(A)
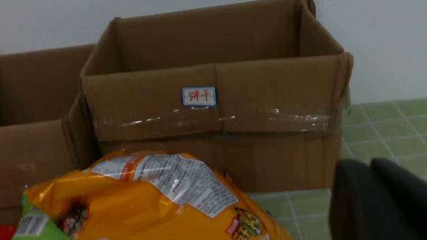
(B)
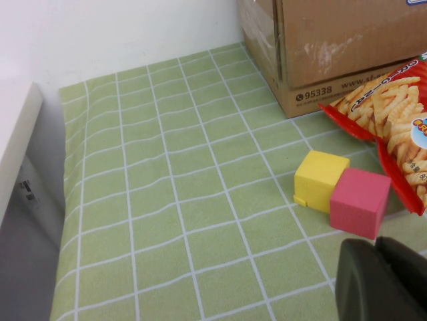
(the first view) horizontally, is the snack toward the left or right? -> left
